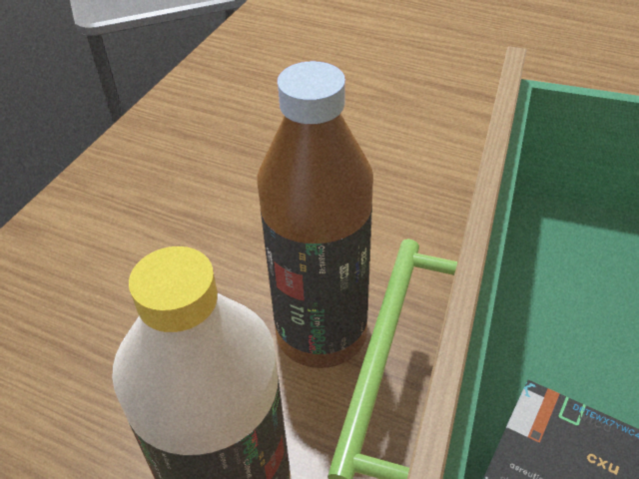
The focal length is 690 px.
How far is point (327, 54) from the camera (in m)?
0.67
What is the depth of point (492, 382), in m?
0.40
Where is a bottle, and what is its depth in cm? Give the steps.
Location: (199, 376)
Edges: (113, 377), (274, 357)
Apparent size = sqrt((274 - 113)**2 + (377 - 357)**2) = 162 px
Actual size ~ 6.5 cm
Depth = focal length * actual size / apparent size = 690 * 6.5 / 162 = 27.7 cm
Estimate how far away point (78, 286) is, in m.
0.47
